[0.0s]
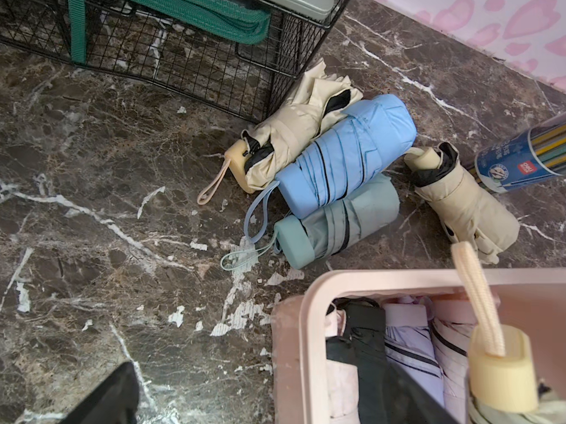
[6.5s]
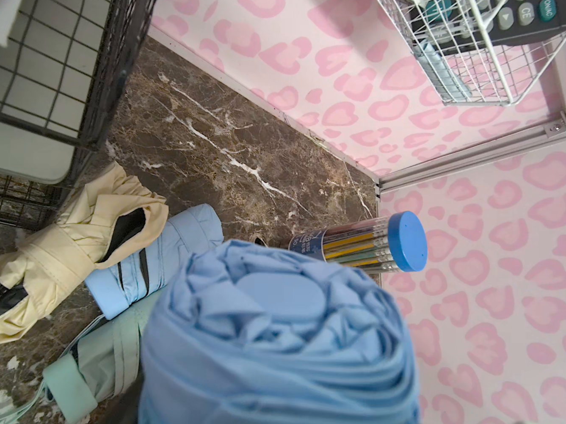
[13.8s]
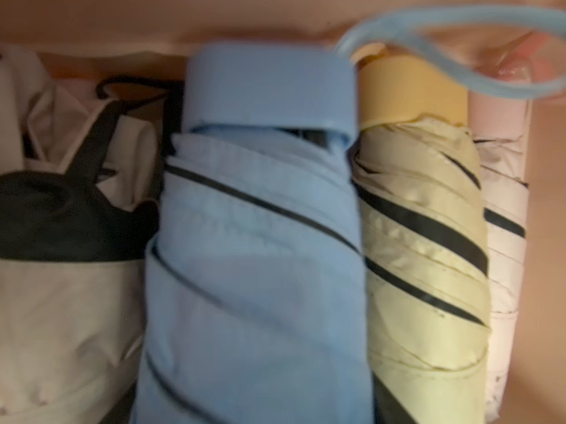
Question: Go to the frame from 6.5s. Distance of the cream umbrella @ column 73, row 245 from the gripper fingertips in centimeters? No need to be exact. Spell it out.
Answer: Twenty-two centimetres

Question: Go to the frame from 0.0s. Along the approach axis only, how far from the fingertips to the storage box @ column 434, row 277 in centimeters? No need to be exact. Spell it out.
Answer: Ten centimetres

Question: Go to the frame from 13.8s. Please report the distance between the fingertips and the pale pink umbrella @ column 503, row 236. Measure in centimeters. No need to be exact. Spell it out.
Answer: Twelve centimetres

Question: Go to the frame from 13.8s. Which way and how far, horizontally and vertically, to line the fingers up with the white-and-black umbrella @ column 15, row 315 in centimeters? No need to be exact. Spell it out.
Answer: Six centimetres to the left, three centimetres up

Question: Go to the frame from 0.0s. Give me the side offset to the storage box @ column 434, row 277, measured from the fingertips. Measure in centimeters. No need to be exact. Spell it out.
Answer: Thirteen centimetres to the right

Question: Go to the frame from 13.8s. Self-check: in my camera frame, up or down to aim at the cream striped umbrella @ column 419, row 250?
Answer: Up

